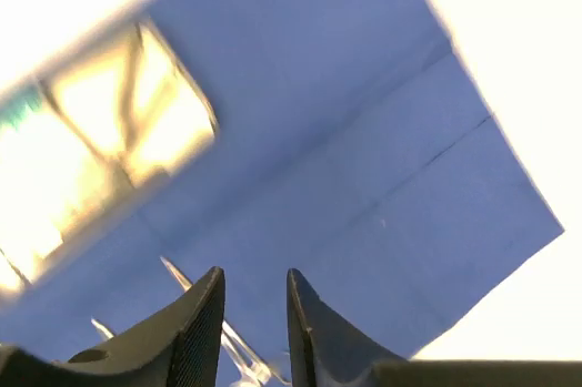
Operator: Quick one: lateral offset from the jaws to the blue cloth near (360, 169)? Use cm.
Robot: Right: 7.5cm.
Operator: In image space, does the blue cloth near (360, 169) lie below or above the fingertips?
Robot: Above.
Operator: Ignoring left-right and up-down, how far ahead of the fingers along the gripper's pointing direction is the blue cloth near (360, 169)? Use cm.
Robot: Around 17.6cm.
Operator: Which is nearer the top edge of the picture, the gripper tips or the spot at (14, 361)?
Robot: The gripper tips.
